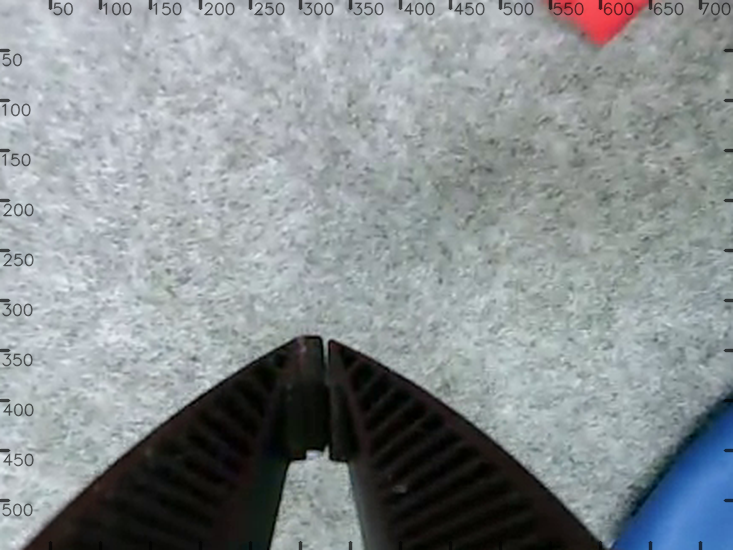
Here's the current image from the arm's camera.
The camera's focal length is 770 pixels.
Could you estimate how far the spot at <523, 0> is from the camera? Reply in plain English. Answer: That's 13.9 cm.
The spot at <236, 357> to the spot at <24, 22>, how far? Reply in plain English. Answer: Looks like 8.6 cm.
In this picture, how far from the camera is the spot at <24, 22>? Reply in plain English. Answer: Estimated at 14.0 cm.
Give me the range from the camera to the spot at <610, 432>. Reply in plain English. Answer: About 20.1 cm from the camera.
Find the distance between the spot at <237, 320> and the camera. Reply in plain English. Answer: The camera is 17.8 cm from the spot at <237, 320>.
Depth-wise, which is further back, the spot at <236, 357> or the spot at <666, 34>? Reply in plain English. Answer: I think the spot at <236, 357>.
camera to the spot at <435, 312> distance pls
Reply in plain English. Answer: The camera is 17.8 cm from the spot at <435, 312>.
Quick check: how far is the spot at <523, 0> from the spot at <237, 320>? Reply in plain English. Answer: About 9.3 cm apart.
